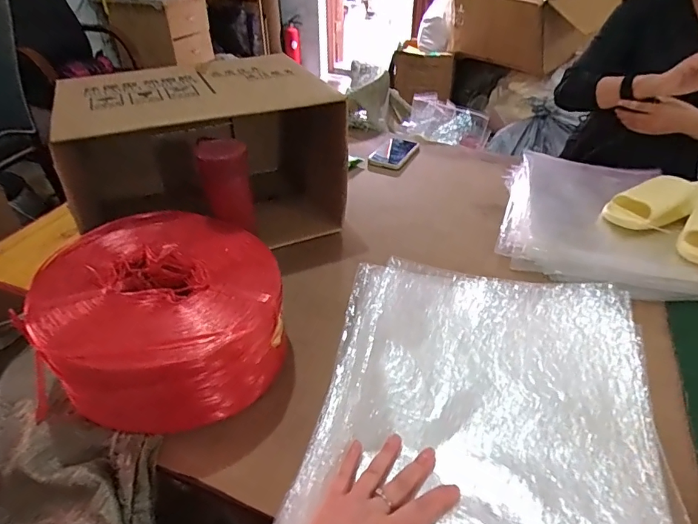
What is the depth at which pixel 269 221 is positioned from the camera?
40.81 inches

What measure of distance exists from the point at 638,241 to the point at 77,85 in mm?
972

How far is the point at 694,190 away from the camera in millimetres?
842

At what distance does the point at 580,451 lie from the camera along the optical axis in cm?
44.5

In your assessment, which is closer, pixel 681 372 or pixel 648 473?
pixel 648 473

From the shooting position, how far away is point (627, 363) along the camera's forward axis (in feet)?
1.642

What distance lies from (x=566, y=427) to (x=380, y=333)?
0.221m

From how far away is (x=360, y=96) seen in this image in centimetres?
132.2

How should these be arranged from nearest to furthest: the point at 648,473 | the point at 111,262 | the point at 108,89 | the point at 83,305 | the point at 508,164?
the point at 648,473, the point at 83,305, the point at 111,262, the point at 108,89, the point at 508,164

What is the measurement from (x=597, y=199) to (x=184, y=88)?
0.824 meters

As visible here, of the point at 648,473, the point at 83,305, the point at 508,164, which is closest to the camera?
the point at 648,473

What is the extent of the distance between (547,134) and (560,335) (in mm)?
2238

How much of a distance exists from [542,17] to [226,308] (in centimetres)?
268.9

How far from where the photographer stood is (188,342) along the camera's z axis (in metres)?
0.448

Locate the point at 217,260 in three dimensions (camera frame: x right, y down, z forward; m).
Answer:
(-0.169, -0.002, 0.574)

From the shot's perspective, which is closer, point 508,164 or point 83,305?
point 83,305

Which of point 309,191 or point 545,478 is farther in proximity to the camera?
point 309,191

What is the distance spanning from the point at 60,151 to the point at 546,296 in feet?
2.053

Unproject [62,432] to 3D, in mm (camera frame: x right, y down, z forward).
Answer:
(-318, 190, 496)

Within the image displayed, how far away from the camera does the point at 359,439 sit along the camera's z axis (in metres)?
0.464

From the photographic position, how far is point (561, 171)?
1.026 m

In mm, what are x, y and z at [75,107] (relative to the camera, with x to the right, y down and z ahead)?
(-386, -219, 631)

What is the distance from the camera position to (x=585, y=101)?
1.083 meters
